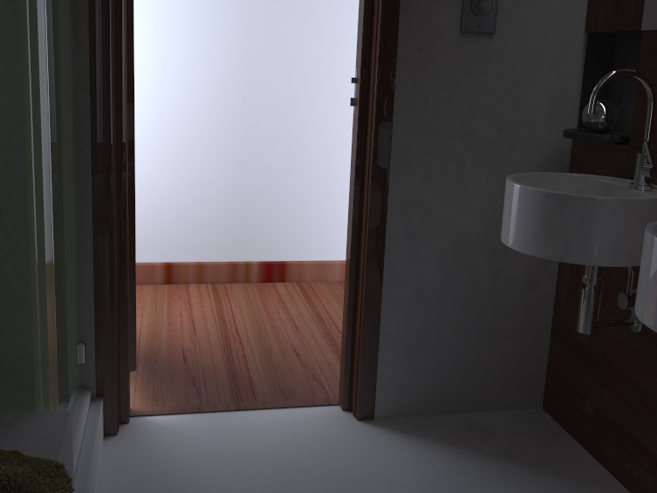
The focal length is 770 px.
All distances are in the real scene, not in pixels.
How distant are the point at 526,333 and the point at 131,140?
1424mm

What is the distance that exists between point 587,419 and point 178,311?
1.88 metres

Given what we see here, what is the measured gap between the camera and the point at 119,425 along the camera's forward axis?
2453 millimetres

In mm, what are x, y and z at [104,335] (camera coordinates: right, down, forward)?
(-657, 260, 2304)

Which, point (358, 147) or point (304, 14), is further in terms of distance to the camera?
point (304, 14)

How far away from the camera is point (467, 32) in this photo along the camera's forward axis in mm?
2296

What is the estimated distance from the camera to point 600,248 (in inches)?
71.5

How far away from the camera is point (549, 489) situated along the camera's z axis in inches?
85.6

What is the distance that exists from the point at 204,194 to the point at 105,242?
1.63 metres

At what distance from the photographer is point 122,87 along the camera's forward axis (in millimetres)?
2219

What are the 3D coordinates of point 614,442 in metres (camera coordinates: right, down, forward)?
(0.84, 0.57, 2.24)

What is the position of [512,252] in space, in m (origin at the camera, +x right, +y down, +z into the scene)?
(0.60, 0.02, 2.51)

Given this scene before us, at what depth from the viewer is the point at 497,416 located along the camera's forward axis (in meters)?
2.61

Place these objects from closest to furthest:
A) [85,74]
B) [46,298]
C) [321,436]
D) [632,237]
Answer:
1. [46,298]
2. [632,237]
3. [85,74]
4. [321,436]

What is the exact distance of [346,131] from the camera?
3.92 metres

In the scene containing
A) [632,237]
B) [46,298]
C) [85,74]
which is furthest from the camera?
[85,74]

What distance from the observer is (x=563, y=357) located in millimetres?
2531

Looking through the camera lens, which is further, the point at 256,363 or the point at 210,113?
the point at 210,113

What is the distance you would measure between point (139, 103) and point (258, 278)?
1046 mm

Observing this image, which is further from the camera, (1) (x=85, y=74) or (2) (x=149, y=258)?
(2) (x=149, y=258)

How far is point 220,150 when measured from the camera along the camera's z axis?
3.82 meters

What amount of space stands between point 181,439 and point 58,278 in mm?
782

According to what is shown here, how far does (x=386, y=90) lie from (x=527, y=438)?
3.89 ft
